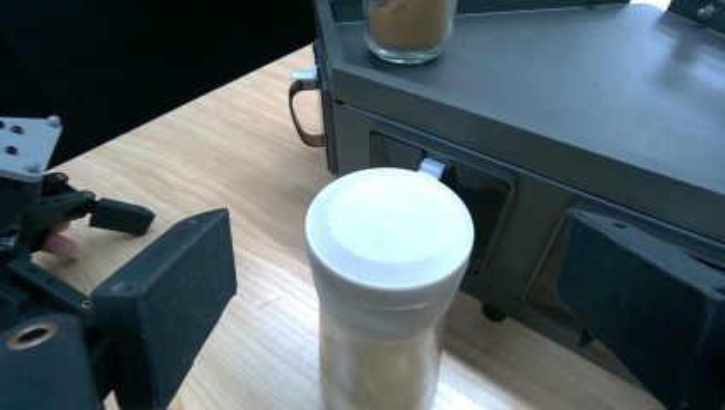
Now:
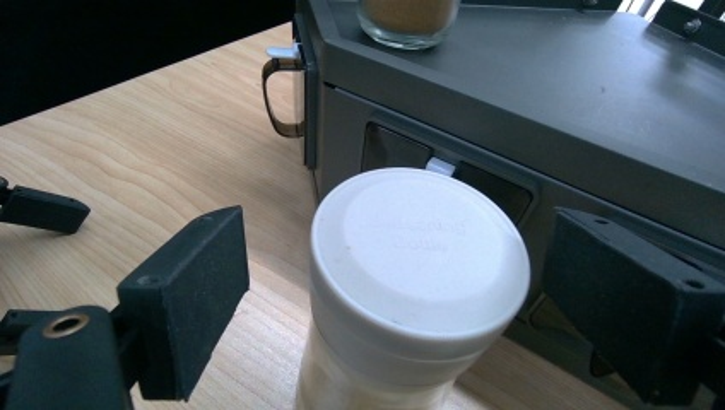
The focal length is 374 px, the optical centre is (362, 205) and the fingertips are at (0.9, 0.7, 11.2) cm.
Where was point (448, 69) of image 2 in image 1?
[445, 80]
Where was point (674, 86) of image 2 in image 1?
[676, 76]
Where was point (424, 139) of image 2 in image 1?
[419, 143]
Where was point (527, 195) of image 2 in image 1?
[506, 187]
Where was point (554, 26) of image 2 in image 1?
[559, 26]
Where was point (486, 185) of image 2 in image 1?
[473, 180]
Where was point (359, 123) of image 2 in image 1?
[365, 133]
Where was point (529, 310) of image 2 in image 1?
[524, 290]
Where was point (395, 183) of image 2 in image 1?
[373, 179]
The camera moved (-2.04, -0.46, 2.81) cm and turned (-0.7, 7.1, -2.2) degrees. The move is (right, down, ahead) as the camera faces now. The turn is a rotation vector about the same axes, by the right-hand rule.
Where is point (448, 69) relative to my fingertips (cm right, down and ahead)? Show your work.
Match in image 1: (445, 80)
Lens distortion: small
Without the rotation = (445, 80) rotated by (0.7, -7.1, 2.2) degrees = (402, 80)
Disparity in x = 402 - 448 = -46 px
Pixels from centre = 402 - 362 = 40 px
Depth = (focal length * move right - pixels from centre * move ahead) / disparity = (374 * (-2.04) - 40 * 2.81) / (-46) = (-762.96 - 112.4) / (-46) = -875.36 / (-46) = 19.0 cm
Right of the camera = (x - centre x) * depth / focal length = (448 - 362) * 19.0 / 374 = 4.4 cm
Down from the camera = (y - centre y) * depth / focal length = (69 - 205) * 19.0 / 374 = -6.9 cm
Offset = (right, down, depth) - fingertips = (4.4, -6.9, 19.0) - (0.9, 0.7, 11.2) = (3.5, -7.6, 7.8) cm
Between the fingers? no
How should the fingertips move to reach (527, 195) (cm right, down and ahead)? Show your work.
Match in image 1: (506, 187)
Lens distortion: small
Without the rotation = (506, 187) rotated by (0.7, -7.1, 2.2) degrees = (456, 188)
Disparity in x = 456 - 527 = -71 px
Pixels from centre = 456 - 362 = 94 px
Depth = (focal length * move right - pixels from centre * move ahead) / disparity = (374 * (-2.04) - 94 * 2.81) / (-71) = (-762.96 - 264.14) / (-71) = -1027.1 / (-71) = 14.5 cm
Right of the camera = (x - centre x) * depth / focal length = (527 - 362) * 14.5 / 374 = 6.4 cm
Down from the camera = (y - centre y) * depth / focal length = (195 - 205) * 14.5 / 374 = -0.4 cm
Offset = (right, down, depth) - fingertips = (6.4, -0.4, 14.5) - (0.9, 0.7, 11.2) = (5.5, -1.1, 3.3) cm
Between the fingers? no
